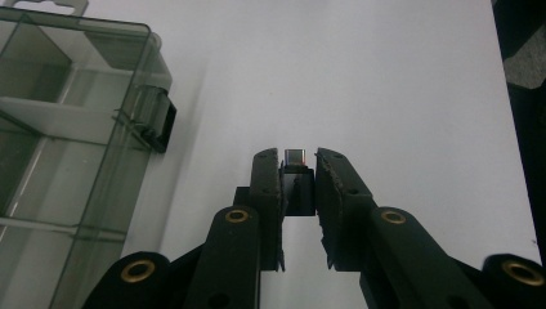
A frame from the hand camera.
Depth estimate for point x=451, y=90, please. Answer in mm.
182 millimetres
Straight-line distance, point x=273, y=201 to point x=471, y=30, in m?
0.217 metres
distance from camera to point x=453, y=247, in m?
0.149 metres
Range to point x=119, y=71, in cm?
17.1 centimetres
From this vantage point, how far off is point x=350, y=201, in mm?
69 millimetres
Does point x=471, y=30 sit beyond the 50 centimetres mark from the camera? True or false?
false
